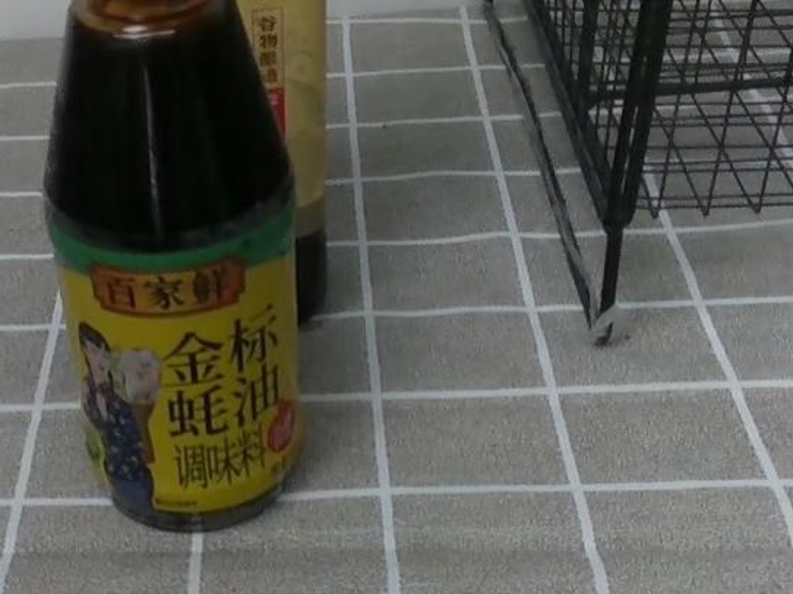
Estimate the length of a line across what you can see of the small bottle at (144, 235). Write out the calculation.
Physical size ≈ 5.1 cm
Opposite edges: (51, 238), (292, 231)
Size in the image = √((292 - 51)² + (238 - 231)²) = 241 px
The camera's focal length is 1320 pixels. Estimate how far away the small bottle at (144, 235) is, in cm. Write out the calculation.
Depth = focal length · physical size / size in the image = 1320 · 5.1 / 241 = 27.9 cm
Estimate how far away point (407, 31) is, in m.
0.52
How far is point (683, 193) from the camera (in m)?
0.42
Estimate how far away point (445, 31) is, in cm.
52.2
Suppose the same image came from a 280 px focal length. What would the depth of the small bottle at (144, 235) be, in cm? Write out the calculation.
Depth = focal length · physical size / size in the image = 280 · 5.1 / 241 = 5.9 cm
